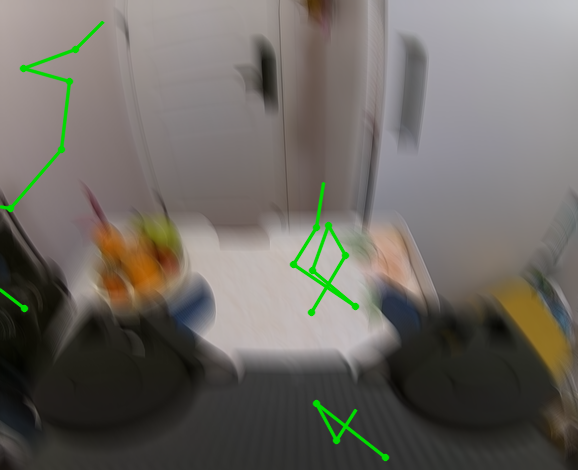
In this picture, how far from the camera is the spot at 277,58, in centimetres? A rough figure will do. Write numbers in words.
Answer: One hundred five centimetres.
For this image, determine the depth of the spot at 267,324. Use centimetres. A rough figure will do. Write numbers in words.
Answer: Thirty-eight centimetres.
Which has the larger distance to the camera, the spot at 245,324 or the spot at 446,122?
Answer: The spot at 446,122.
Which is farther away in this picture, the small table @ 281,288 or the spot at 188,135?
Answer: The spot at 188,135.
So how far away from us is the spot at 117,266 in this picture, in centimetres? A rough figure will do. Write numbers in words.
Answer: Forty-two centimetres.
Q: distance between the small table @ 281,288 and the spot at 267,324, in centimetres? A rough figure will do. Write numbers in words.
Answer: Seven centimetres.
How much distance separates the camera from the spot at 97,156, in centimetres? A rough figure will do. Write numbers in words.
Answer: Ninety-seven centimetres.
